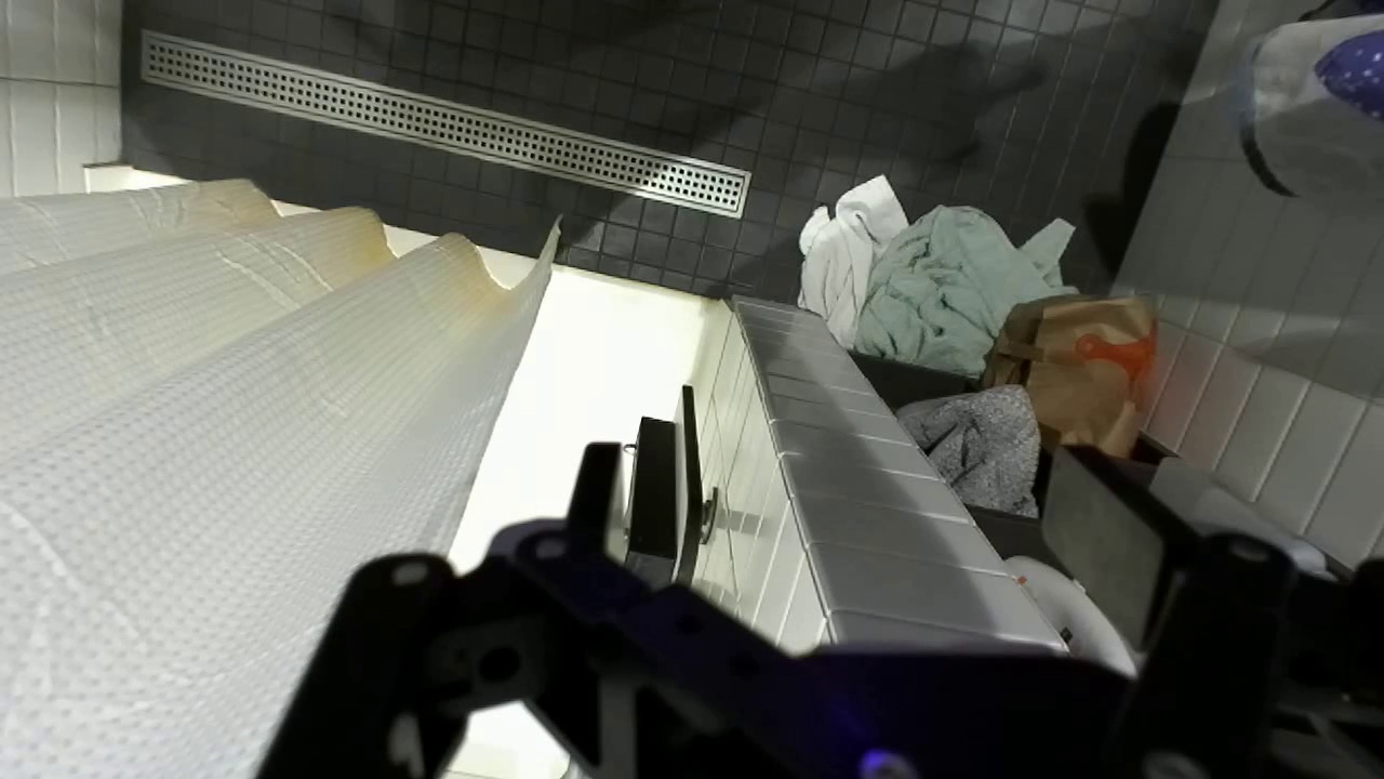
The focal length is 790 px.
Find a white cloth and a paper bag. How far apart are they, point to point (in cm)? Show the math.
White cloth: at (843, 241), depth ≈ 123.4 cm
Paper bag: at (1074, 344), depth ≈ 102.5 cm
Gap in the image plane ≈ 31.0 cm
Depth gap = 123.4 − 102.5 = 20.9 cm
Straight-line distance = √(gap in the image plane² + depth gap²) = √(31.0² + 20.9²) = 37.4 cm
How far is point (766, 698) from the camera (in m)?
0.08
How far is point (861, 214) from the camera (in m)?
1.23
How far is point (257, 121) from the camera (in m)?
1.20
